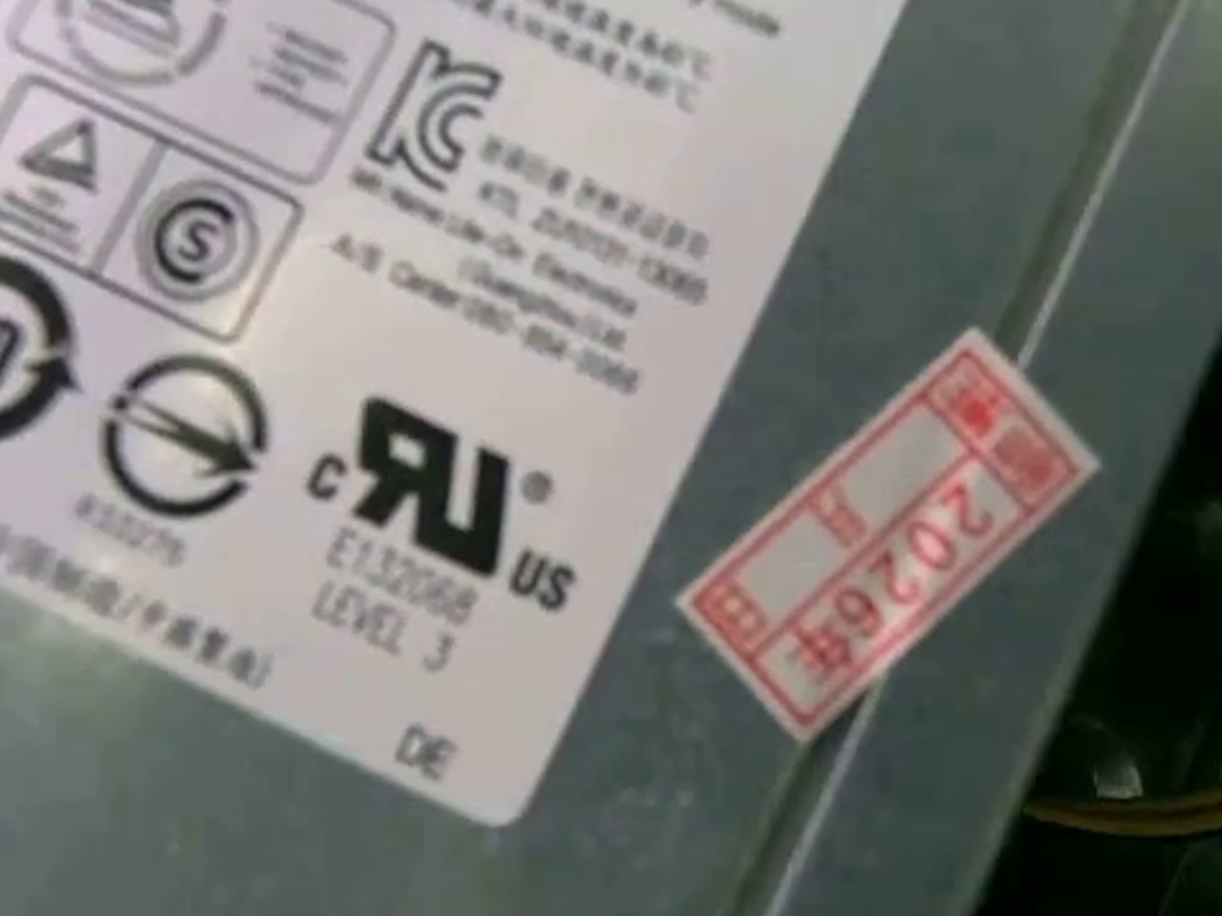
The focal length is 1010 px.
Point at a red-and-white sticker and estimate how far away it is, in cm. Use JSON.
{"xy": [883, 534], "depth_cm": 3.7}
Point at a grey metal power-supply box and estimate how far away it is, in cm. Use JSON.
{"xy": [116, 868], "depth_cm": 3.5}
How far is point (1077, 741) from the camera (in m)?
0.19
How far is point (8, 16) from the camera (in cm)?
3.7
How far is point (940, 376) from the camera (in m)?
0.04
